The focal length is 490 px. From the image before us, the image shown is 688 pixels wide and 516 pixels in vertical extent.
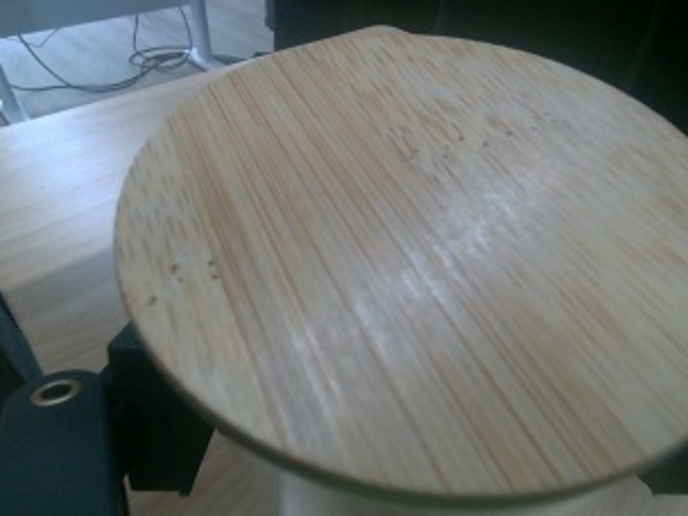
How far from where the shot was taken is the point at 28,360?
0.856ft

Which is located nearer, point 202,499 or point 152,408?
point 152,408

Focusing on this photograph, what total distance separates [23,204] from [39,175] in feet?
0.125

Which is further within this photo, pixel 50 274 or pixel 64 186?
pixel 64 186

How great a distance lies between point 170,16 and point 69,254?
2.583 metres

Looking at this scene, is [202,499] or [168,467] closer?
[168,467]

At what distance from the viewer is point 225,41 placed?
2360 millimetres

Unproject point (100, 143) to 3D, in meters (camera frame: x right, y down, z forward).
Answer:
(-0.210, -0.099, 0.425)

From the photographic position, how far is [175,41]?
224.8 centimetres

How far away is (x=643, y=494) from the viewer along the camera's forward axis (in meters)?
0.224

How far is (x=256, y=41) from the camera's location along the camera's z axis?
238.3 cm

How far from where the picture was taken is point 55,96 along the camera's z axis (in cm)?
182.3

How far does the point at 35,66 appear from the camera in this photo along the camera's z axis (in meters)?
1.992

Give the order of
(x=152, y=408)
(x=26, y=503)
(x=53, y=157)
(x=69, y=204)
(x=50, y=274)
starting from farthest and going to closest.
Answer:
1. (x=53, y=157)
2. (x=69, y=204)
3. (x=50, y=274)
4. (x=152, y=408)
5. (x=26, y=503)

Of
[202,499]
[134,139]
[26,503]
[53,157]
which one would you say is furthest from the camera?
[134,139]

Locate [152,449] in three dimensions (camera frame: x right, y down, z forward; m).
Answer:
(-0.030, 0.030, 0.078)

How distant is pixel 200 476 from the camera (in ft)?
0.734

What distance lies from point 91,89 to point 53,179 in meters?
1.763

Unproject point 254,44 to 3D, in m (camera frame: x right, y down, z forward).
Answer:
(-0.431, -1.035, 2.365)

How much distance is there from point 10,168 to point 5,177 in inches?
0.55

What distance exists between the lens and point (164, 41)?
224.1cm

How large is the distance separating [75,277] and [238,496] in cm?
17.8

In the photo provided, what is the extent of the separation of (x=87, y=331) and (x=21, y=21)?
68.91 inches
